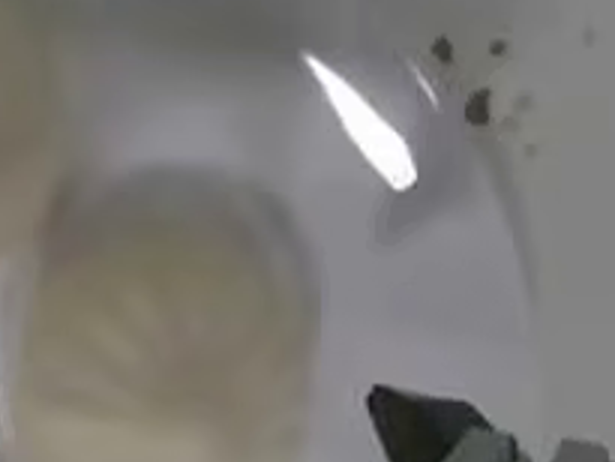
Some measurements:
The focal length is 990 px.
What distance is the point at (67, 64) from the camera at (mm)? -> 253 millimeters
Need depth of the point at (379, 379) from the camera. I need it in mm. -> 292 millimeters
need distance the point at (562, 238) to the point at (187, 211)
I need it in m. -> 0.119 meters
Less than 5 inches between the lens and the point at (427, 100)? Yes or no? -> no
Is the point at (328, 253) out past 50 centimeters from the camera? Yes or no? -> no
